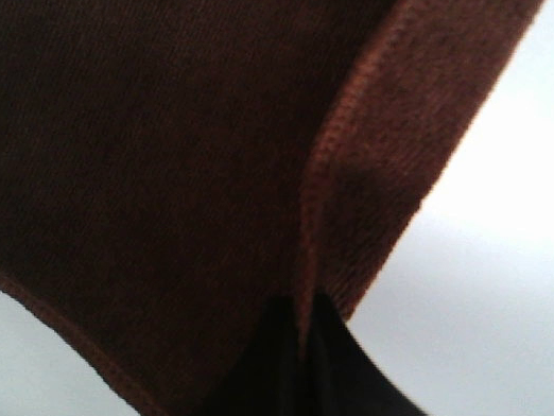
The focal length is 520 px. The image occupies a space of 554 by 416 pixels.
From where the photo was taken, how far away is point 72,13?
13.8 centimetres

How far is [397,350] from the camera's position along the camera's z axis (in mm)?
193

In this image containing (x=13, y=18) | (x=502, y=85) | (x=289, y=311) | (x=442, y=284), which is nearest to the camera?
(x=289, y=311)

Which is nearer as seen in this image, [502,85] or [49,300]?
[49,300]

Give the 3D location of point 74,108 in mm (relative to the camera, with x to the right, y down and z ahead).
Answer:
(-54, -27, 143)

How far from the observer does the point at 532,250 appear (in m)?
0.186

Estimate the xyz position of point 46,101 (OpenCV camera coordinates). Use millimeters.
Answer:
(-61, -29, 142)

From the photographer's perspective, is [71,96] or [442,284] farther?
[442,284]

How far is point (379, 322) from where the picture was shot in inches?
7.38

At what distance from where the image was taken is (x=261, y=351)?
0.301ft

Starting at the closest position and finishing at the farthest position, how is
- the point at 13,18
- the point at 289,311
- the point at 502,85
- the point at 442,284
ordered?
the point at 289,311, the point at 13,18, the point at 502,85, the point at 442,284

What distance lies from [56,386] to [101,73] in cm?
10.5

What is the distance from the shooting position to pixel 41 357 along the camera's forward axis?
17.4 centimetres

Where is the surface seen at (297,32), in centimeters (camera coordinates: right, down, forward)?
(0.6, -4.7, 14.0)

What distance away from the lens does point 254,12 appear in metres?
0.139

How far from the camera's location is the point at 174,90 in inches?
5.60

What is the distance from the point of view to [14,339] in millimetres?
170

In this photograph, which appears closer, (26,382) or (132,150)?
(132,150)

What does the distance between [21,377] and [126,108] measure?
97mm

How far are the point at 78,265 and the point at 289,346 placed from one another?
0.250 feet

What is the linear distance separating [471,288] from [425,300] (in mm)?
18

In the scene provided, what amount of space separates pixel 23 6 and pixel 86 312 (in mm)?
81

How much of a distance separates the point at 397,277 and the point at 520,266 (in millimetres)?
46
